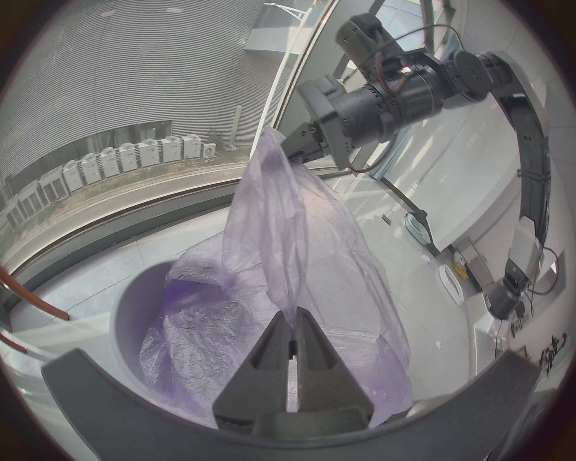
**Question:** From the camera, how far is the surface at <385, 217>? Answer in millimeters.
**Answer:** I'd estimate 1349 millimeters.

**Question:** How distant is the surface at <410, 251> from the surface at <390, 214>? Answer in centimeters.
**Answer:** Looks like 49.5 centimeters.

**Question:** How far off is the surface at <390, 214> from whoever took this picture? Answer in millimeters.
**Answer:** I'd estimate 1474 millimeters.

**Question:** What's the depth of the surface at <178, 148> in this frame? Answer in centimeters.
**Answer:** Roughly 40.7 centimeters.

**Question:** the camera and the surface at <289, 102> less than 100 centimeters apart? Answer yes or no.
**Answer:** yes

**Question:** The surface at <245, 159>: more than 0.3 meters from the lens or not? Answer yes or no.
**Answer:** yes

